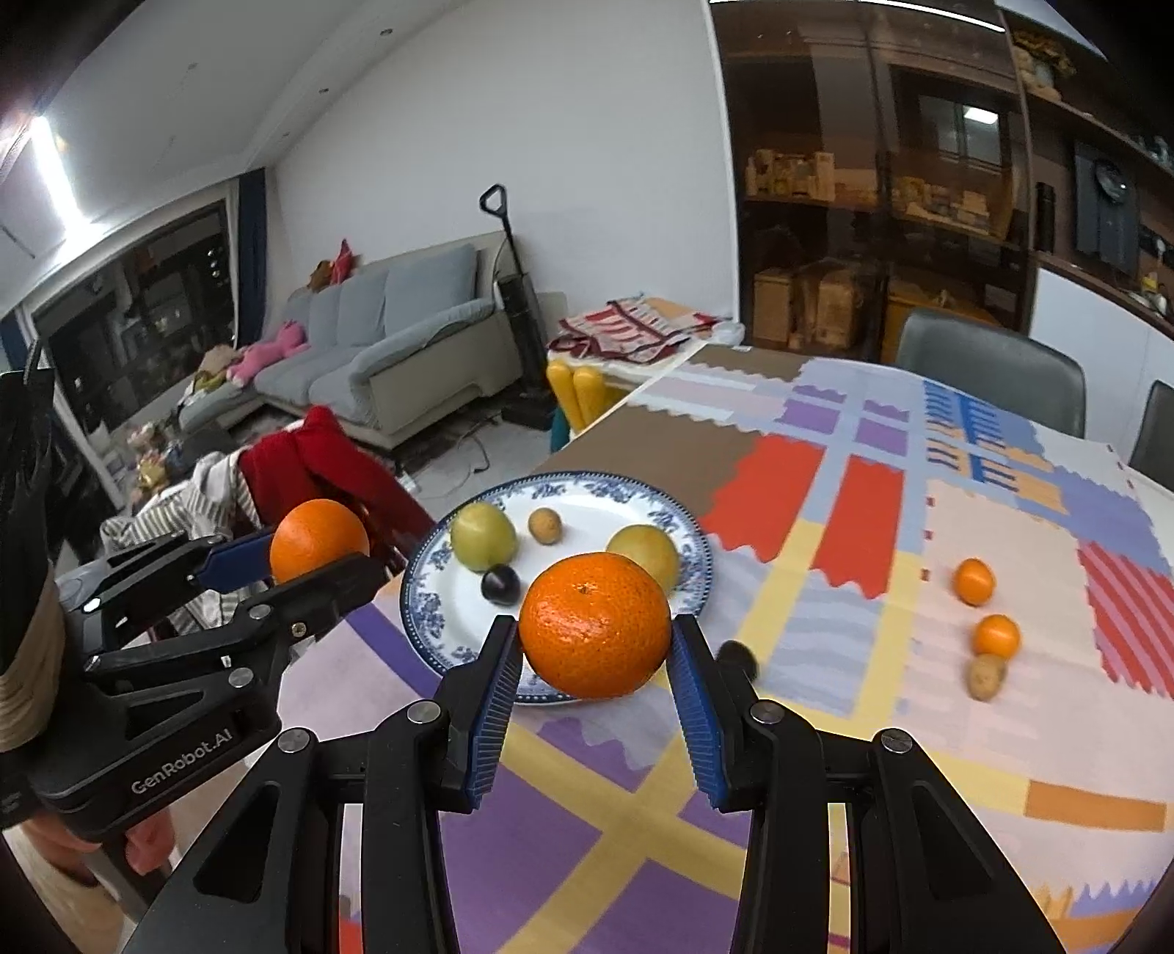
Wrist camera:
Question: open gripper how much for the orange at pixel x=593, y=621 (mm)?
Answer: ~38 mm.

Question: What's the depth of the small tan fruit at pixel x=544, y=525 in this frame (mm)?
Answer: ~333 mm.

